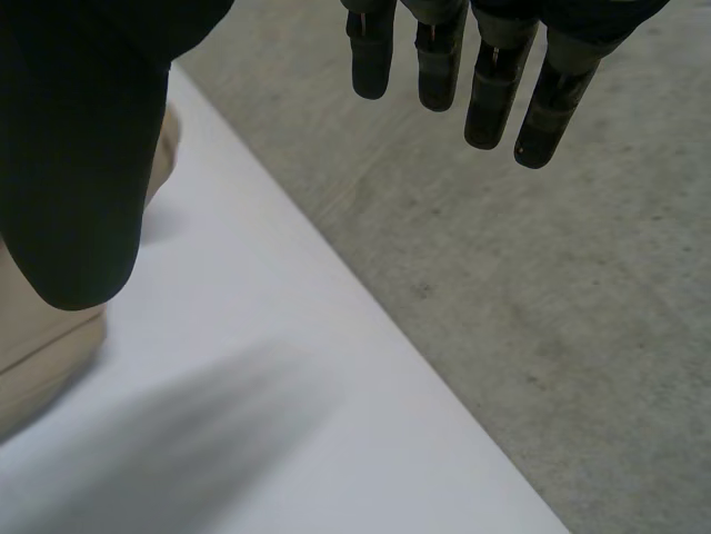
### What's the range from the camera to the spot at 466,457? Report lengths in inches. Format: JSON
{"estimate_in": 22}

### So how far away from us is the spot at 660,403 in this picture? Report lengths in inches. Format: JSON
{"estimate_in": 22}

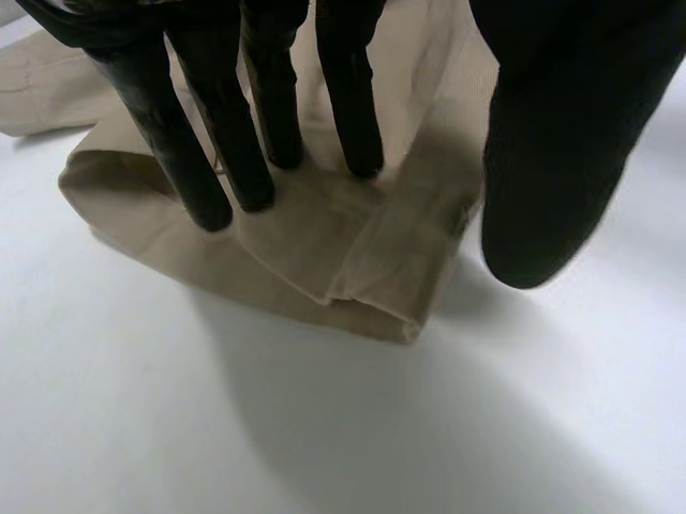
### What's the range from the camera to the spot at 662,490? Report lengths in inches. Format: JSON
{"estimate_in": 4}

### So how far away from us is the spot at 488,326 in this picture? Report lengths in inches. Format: JSON
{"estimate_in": 5}

